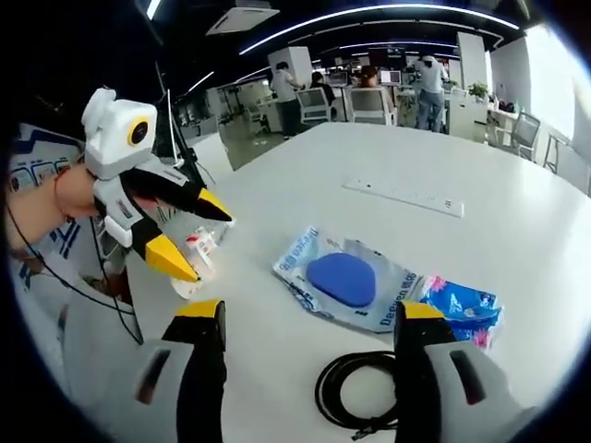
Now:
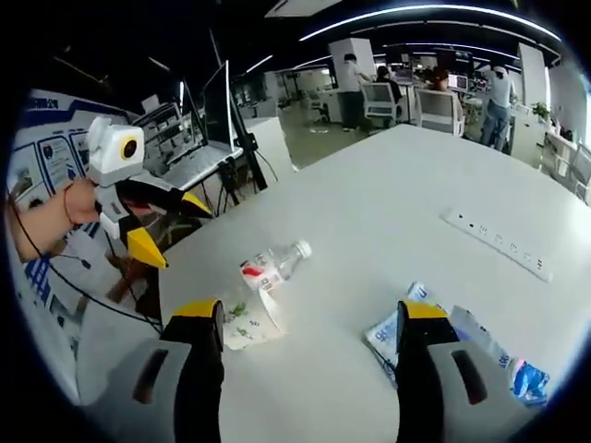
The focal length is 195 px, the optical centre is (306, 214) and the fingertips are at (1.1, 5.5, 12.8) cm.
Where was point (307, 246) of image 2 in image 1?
[239, 225]
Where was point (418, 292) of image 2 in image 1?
[311, 232]
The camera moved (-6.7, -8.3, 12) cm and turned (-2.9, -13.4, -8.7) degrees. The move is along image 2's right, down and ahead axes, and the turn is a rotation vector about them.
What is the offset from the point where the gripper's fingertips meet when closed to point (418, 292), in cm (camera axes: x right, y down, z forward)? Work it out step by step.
Match in image 1: (311, 232)
Lens distortion: too large to triangulate
Depth by eye ≈ 21.2 cm
Right of the camera ≈ 14.9 cm
Down from the camera ≈ 10.2 cm
From the fingertips = (right, down, depth) - fingertips = (14.9, 10.2, 21.2) - (1.1, 5.5, 12.8) = (13.8, 4.7, 8.4) cm
Would the fingertips close on that exact spot? no
